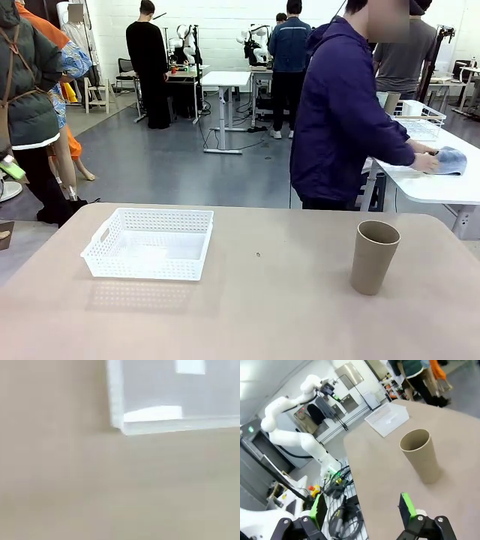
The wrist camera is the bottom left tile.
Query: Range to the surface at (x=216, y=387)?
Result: around 469 mm
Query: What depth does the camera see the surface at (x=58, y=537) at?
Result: around 408 mm
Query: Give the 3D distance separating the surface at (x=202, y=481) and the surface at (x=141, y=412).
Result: around 148 mm
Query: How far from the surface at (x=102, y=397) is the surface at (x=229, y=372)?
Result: around 218 mm
